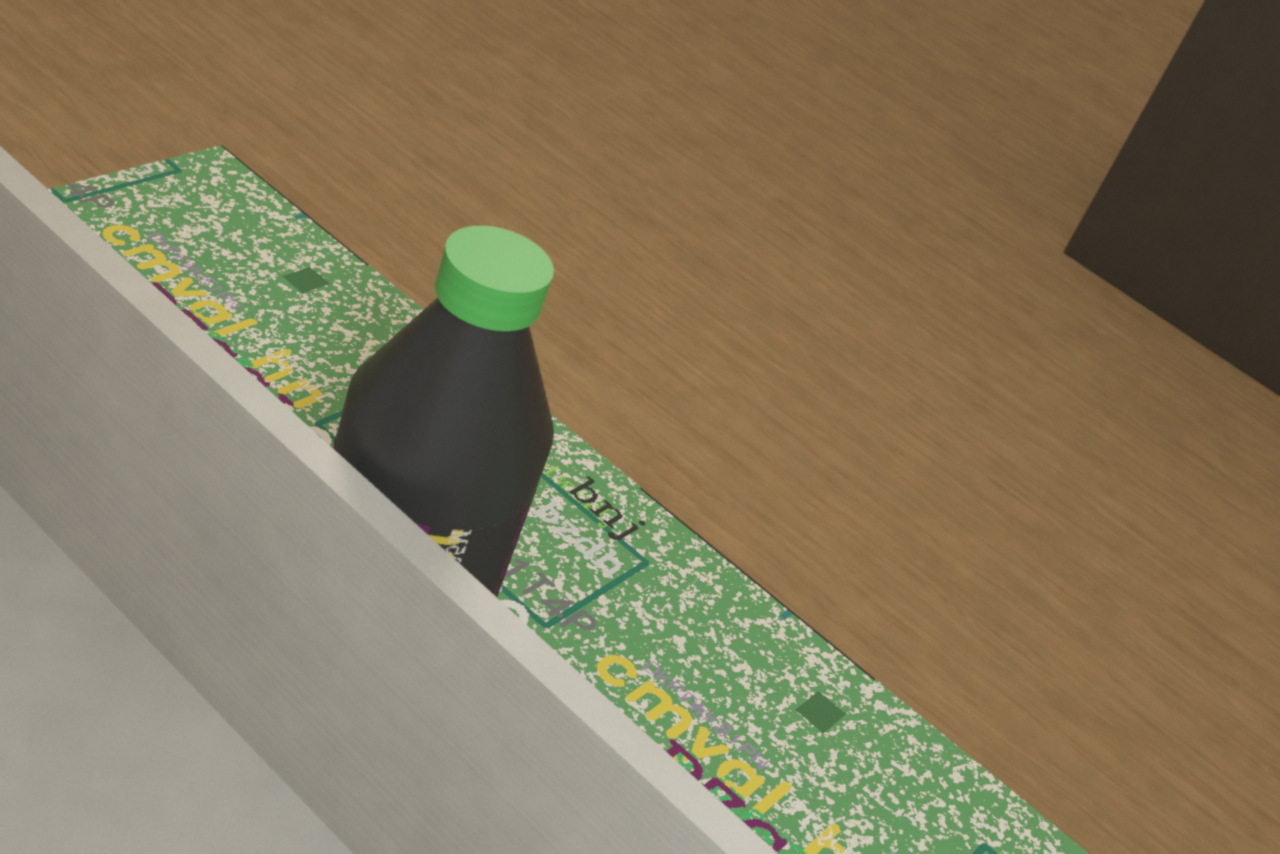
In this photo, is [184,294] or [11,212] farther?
[184,294]

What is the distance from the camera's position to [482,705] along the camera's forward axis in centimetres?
43.5

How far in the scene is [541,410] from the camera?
0.469 m

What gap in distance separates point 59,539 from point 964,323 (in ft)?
7.162

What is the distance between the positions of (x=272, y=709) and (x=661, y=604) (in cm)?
17.6

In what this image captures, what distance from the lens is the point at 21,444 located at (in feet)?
1.802

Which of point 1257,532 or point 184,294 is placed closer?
point 184,294

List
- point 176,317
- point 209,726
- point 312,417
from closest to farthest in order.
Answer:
point 176,317 < point 209,726 < point 312,417

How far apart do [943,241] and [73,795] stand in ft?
8.032

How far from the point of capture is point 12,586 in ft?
1.762

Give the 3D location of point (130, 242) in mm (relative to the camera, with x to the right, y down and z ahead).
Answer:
(-216, -78, 699)

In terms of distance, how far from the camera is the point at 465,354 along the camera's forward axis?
17.55 inches

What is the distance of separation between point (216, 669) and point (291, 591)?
59mm

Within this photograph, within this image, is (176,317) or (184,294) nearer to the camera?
(176,317)

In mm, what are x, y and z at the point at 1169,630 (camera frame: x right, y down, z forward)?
(695, 267, 2162)

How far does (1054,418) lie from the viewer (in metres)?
2.474

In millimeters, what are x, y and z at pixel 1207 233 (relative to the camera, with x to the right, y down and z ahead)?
(940, -320, 2726)

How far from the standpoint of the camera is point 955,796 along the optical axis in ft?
1.969

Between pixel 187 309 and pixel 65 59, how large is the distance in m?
1.895

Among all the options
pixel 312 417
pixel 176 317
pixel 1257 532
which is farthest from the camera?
pixel 1257 532

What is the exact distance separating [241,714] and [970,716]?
1513 millimetres

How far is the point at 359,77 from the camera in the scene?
2612 mm

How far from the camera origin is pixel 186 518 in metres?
0.498
